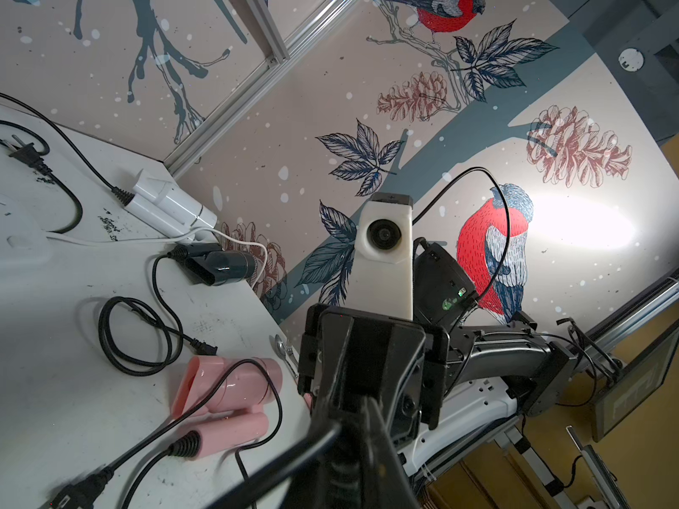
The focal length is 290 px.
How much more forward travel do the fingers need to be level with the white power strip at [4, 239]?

Counting only the direction the gripper points, the white power strip at [4, 239] is ahead of the jaw tips by 19.5 cm.

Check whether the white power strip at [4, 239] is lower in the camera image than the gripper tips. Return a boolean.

False.

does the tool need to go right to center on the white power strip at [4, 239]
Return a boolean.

False

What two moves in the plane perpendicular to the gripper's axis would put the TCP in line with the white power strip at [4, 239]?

The in-plane displacement from the gripper axis to the white power strip at [4, 239] amounts to 33.7 cm to the left and 3.2 cm down.

